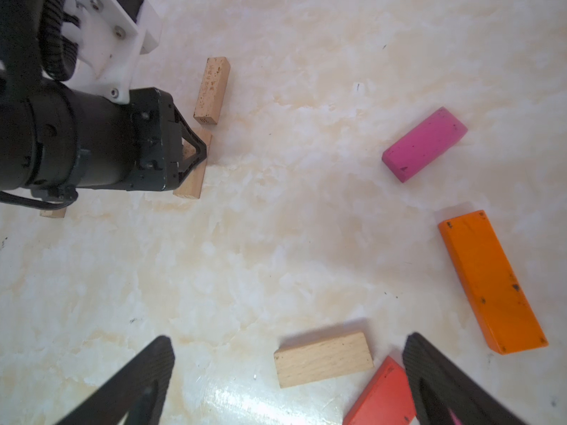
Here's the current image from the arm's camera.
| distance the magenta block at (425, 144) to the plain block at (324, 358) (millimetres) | 182 |
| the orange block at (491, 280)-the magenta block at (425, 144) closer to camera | orange block |
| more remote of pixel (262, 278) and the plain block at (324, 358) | pixel (262, 278) |
